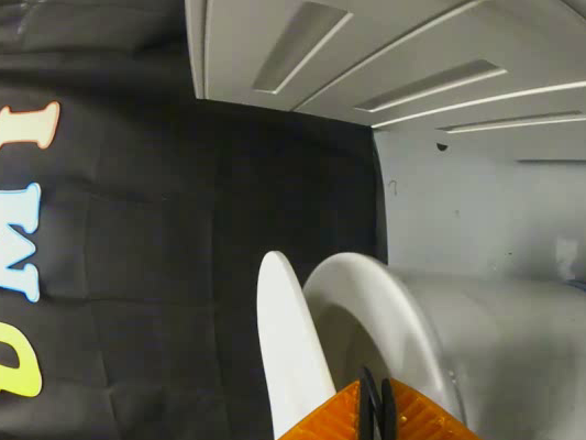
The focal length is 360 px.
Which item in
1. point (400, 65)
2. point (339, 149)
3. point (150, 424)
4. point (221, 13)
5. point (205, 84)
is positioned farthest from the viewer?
point (339, 149)

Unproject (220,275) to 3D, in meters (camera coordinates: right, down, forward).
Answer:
(-0.228, 0.189, 1.079)

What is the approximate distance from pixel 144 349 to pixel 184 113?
0.840 meters

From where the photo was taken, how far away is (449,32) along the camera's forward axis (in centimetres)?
16.5

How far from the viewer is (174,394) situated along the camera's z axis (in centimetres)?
96.2

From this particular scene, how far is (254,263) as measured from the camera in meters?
1.120

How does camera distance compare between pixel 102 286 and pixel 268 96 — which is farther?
pixel 102 286

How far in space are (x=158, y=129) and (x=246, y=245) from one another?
20.37 inches

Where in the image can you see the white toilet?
[537,362]

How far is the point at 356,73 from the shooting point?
278mm

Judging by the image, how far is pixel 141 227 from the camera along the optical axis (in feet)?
3.373

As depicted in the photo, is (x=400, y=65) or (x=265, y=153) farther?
(x=265, y=153)

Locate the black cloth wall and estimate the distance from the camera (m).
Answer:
(164, 263), 1.033 m

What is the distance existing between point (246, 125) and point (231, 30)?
98.9cm

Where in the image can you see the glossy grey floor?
[550, 208]

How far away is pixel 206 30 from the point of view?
21.9cm

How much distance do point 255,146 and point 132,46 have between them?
0.596 meters

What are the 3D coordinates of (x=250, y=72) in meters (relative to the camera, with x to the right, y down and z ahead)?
(-0.048, -0.159, 0.317)

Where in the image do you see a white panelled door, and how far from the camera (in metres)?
(373, 20), 0.178 metres

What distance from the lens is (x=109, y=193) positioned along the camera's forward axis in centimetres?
101.1

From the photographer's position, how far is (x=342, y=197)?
1.270m
